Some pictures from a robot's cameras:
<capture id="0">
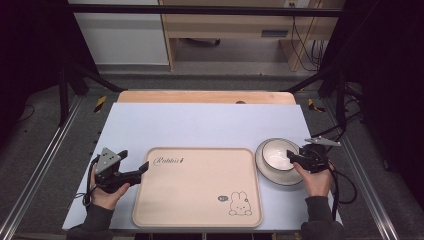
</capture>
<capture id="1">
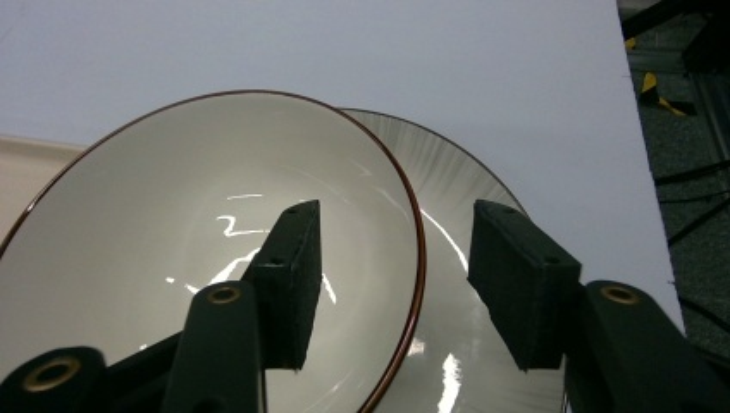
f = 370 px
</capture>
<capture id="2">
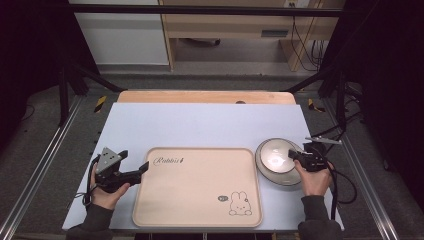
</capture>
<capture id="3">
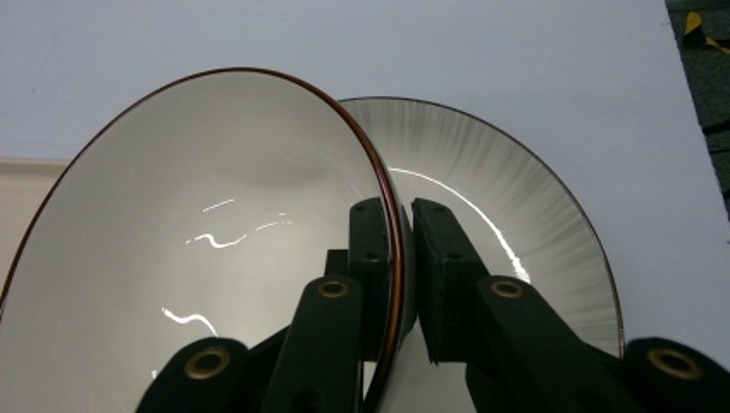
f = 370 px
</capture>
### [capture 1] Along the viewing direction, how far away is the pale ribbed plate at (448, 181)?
~16.6 centimetres

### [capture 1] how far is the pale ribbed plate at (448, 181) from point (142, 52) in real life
~23.2 centimetres

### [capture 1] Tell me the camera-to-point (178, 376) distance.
~4.9 centimetres

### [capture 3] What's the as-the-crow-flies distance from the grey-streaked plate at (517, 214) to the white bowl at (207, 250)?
~13.6 centimetres

